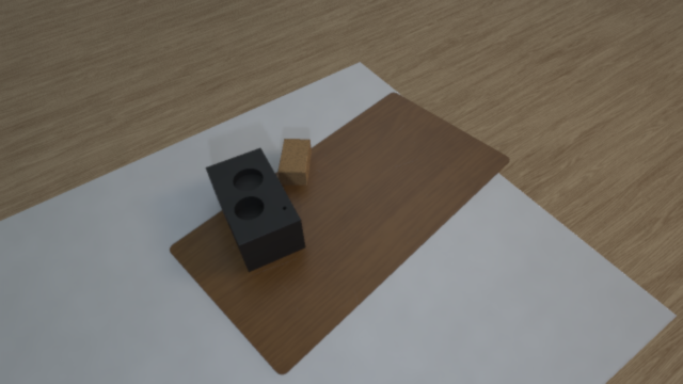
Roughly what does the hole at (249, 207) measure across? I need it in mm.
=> 35 mm
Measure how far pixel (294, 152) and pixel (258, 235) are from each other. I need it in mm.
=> 162 mm
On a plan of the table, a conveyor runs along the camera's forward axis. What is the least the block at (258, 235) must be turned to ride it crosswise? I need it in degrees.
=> 63°
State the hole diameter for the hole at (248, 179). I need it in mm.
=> 37 mm
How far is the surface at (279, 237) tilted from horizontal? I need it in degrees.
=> 90°
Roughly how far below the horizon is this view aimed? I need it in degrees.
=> 50°
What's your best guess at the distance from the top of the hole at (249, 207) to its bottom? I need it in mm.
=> 16 mm
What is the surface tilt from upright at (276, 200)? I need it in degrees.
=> 90°
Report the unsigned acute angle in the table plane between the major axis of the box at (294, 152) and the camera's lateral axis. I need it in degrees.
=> 87°
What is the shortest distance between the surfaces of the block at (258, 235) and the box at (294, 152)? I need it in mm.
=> 10 mm
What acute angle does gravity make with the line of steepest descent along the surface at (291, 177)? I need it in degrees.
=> 1°
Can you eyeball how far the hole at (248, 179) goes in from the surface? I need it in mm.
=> 11 mm
